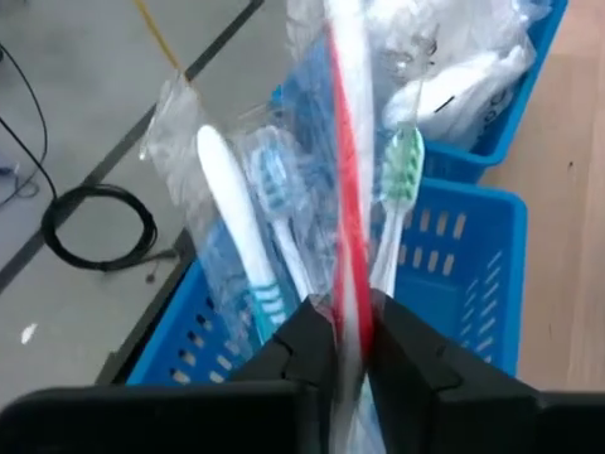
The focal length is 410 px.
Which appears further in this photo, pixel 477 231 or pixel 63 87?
pixel 63 87

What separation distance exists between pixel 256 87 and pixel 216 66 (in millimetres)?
274

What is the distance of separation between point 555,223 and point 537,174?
33 millimetres

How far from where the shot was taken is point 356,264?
3.72 inches

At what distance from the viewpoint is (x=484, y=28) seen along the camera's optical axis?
187 millimetres

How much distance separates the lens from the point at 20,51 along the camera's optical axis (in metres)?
2.158

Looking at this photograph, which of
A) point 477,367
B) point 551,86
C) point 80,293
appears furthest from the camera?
point 80,293

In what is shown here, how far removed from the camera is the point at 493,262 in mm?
152

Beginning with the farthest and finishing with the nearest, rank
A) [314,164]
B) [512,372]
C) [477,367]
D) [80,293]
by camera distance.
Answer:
[80,293], [314,164], [512,372], [477,367]

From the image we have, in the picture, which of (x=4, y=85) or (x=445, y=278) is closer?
(x=445, y=278)

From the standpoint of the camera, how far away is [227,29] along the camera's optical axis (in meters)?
1.998

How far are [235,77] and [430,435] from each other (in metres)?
1.852

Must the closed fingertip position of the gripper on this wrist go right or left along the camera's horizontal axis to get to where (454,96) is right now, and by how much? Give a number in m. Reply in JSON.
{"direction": "right", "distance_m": 0.051}

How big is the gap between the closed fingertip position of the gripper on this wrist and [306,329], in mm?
33

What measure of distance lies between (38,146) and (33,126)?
0.507ft

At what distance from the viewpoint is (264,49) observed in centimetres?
185.7

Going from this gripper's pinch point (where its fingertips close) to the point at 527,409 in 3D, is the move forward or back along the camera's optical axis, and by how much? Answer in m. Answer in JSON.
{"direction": "back", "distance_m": 0.072}

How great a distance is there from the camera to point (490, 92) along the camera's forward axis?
6.85 inches

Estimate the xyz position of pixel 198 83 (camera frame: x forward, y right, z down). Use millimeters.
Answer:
(1771, -448, -617)

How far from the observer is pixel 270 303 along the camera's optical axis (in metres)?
0.136

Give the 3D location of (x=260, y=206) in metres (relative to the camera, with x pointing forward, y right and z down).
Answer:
(0.154, -0.016, -0.008)

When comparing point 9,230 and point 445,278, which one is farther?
point 9,230

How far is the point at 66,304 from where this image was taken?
47.65 inches

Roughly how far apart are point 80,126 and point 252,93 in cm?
73.3

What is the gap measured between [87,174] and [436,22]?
1.590 metres

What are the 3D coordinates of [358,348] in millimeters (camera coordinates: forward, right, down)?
(90, 12, 27)

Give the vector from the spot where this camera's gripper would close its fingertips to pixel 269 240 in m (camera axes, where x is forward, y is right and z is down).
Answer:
(0.038, -0.024, -0.015)
